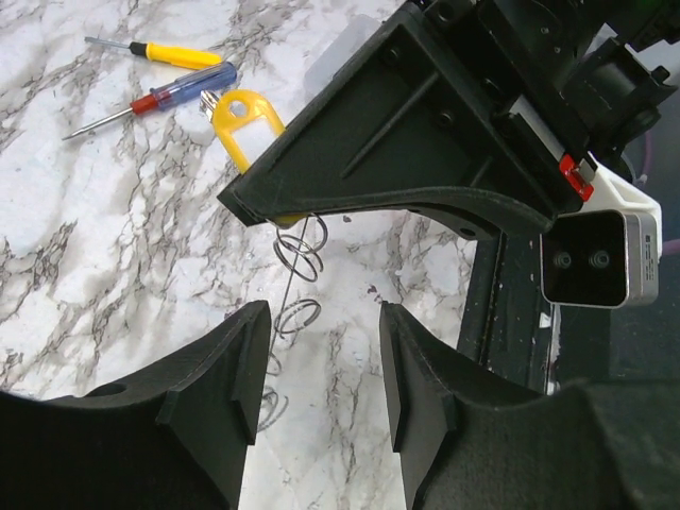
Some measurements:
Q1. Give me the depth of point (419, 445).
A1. about 0.082 meters

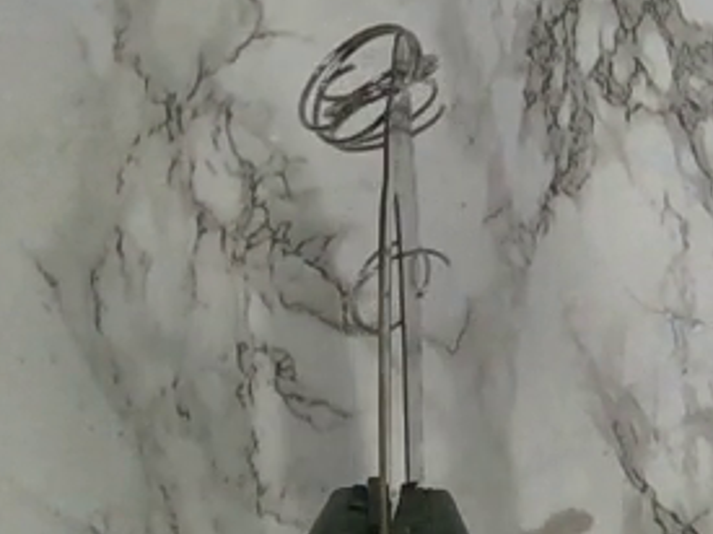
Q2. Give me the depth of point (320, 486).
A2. about 0.268 meters

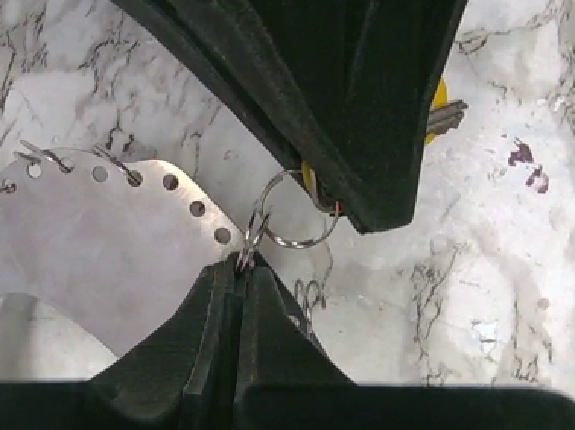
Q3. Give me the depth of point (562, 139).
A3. about 0.224 meters

